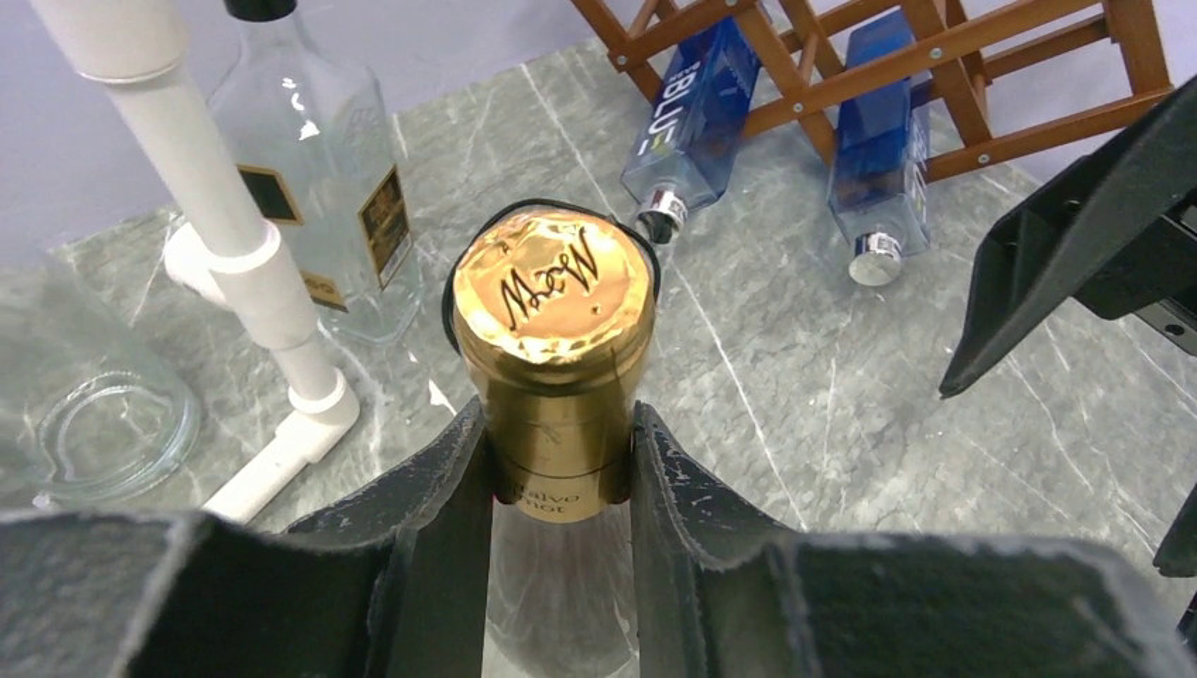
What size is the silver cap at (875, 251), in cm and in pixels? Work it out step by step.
Real size ≈ 3.9 cm
Opposite edges: (875, 233), (875, 286)
Size in the image = 286 − 233 = 53 px
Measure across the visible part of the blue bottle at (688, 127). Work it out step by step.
Real size ≈ 7.1 cm
Opposite edges: (653, 112), (735, 149)
Size in the image = √((735 − 653)² + (149 − 112)²) = 90 px
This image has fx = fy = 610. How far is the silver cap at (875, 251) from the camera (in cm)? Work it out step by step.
Distance from the camera = focal length × real size ÷ size in the image = 610 × 3.9 ÷ 53 = 44.9 cm
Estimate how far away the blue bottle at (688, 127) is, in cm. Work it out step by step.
Distance from the camera = focal length × real size ÷ size in the image = 610 × 7.1 ÷ 90 = 48.1 cm
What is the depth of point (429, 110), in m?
0.589
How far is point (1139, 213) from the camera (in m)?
0.192
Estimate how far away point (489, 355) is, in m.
0.091
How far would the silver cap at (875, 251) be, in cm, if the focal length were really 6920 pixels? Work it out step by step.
Distance from the camera = focal length × real size ÷ size in the image = 6920 × 3.9 ÷ 53 = 509.2 cm
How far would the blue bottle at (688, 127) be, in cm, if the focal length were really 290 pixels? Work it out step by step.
Distance from the camera = focal length × real size ÷ size in the image = 290 × 7.1 ÷ 90 = 22.9 cm
